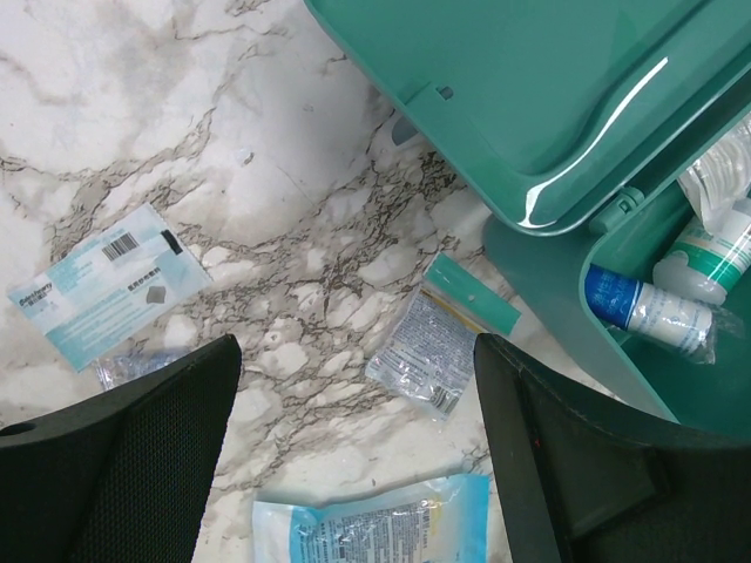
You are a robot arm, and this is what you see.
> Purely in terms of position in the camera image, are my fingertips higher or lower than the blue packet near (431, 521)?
higher
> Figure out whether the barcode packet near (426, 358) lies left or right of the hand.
right
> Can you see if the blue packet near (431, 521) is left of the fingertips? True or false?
false
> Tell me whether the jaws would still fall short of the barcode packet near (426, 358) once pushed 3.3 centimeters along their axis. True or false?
true
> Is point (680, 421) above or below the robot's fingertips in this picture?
below
